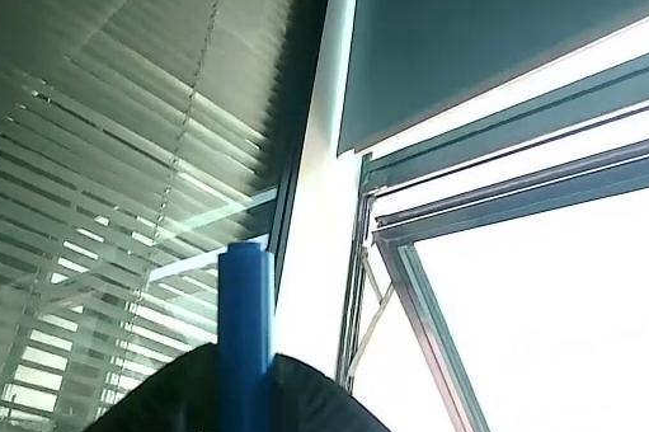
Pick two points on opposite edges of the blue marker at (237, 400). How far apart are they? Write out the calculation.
True span ≈ 1.1 cm
Edges: (218, 400), (271, 400)
Span in the image = 271 - 218 = 53 px
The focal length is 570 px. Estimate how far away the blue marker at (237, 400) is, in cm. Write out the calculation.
Distance = focal length · true span / span in the image = 570 · 1.1 / 53 = 11.8 cm
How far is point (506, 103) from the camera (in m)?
0.837
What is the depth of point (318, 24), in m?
1.024
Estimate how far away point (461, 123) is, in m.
0.876
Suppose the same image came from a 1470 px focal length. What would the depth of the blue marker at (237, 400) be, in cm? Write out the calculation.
Distance = focal length · true span / span in the image = 1470 · 1.1 / 53 = 30.5 cm
